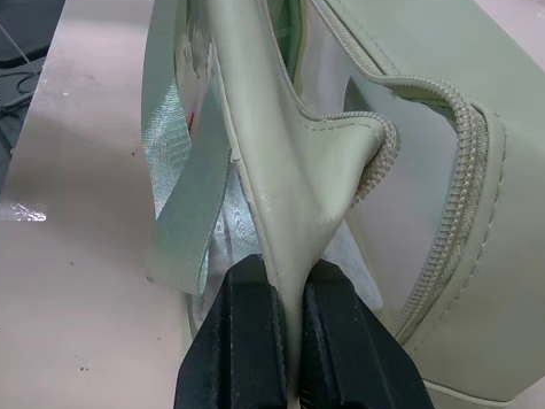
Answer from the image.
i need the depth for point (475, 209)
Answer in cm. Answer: 8.5 cm
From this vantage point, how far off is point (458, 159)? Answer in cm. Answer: 8.5 cm
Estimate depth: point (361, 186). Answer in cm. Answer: 9.4 cm
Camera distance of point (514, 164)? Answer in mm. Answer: 87 mm
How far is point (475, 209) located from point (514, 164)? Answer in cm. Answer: 1.2 cm
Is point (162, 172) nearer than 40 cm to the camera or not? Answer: yes
